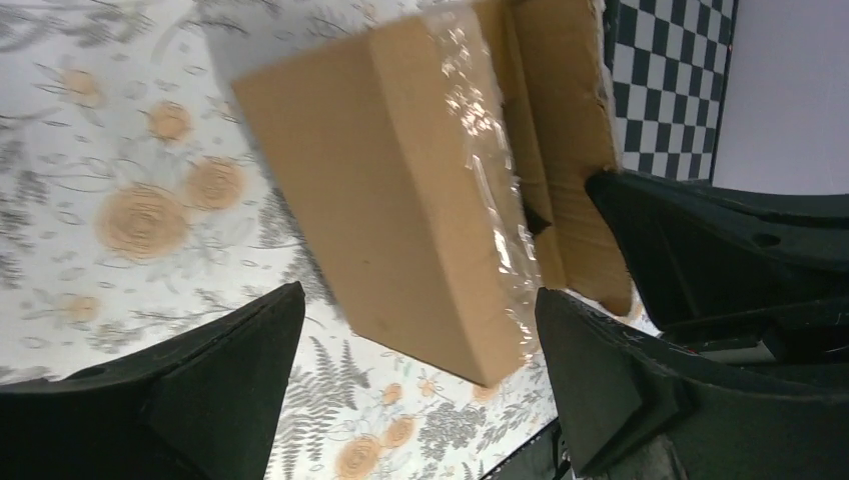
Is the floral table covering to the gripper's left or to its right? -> left
